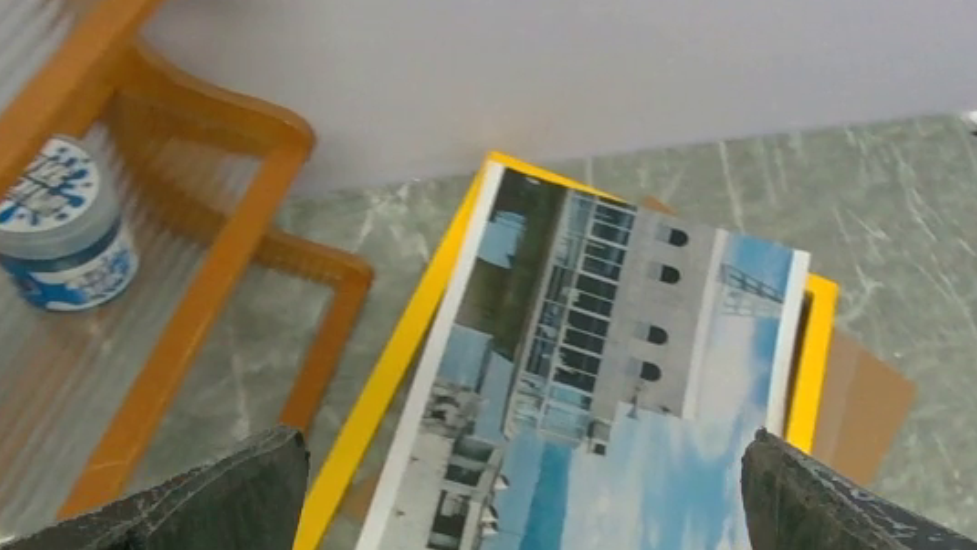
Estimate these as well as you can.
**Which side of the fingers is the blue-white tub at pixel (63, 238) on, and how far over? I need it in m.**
left: 0.231

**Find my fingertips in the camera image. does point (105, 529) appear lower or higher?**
lower

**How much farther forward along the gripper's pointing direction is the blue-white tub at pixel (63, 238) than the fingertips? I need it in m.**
0.197

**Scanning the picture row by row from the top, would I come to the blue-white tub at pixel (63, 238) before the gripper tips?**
yes

